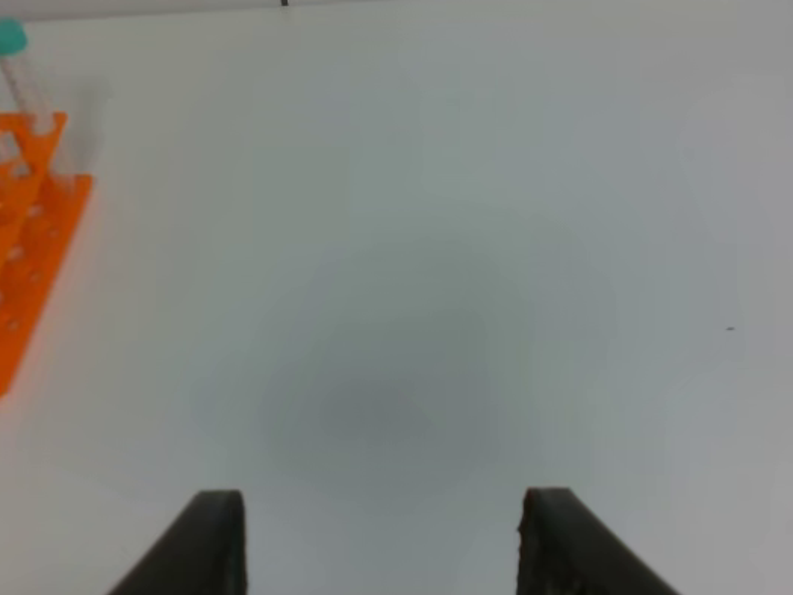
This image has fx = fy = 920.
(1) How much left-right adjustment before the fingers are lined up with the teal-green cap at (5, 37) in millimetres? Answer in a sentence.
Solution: The left/right gap between the gripper fingers and the teal-green cap at (5, 37) measures 165mm to the left.
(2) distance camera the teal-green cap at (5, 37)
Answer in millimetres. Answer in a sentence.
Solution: Relative to the camera, the teal-green cap at (5, 37) sits at a depth of 468mm.
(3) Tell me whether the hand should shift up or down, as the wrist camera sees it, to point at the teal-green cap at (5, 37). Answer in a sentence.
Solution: To line up on the teal-green cap at (5, 37), the camera view shows the gripper should go up.
